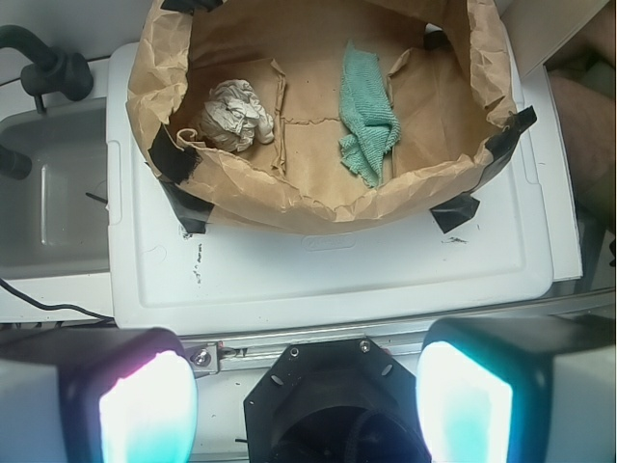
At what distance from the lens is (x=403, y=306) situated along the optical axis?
0.295 meters

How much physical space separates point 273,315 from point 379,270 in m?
0.108

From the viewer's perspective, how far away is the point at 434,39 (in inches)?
11.20

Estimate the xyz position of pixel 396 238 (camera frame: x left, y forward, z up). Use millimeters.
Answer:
(-98, 300, -2)

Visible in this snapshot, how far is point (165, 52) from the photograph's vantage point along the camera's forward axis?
19.7 centimetres

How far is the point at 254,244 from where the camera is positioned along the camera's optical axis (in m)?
0.302

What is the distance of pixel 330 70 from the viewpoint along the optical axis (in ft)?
0.989

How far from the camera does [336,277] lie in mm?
298

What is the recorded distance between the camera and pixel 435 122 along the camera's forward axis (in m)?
0.287

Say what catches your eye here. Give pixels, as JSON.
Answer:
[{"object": "bag", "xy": [318, 207]}]

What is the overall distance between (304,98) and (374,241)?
15.1 centimetres

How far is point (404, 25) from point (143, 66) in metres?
0.236

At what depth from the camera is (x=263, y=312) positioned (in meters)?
0.296

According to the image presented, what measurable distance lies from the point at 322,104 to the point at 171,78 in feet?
0.496

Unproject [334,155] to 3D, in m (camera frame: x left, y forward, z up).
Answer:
(-0.038, 0.296, 0.075)
